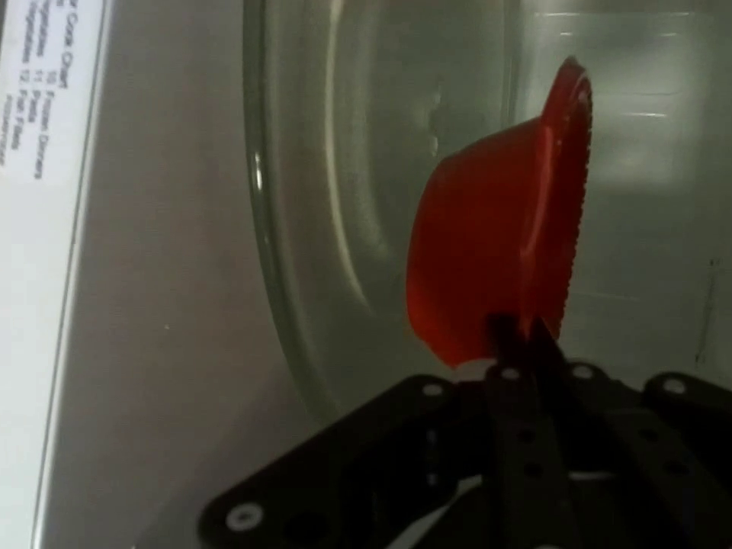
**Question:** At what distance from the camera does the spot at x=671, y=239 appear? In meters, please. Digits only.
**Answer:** 0.465

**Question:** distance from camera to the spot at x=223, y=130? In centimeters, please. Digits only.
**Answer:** 17.5

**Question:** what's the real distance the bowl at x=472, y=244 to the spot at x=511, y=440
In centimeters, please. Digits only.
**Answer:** 8.7

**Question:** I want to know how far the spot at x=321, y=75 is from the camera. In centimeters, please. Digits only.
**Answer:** 20.2

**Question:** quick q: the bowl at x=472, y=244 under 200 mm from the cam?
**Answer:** yes

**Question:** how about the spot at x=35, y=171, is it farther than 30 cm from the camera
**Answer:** no

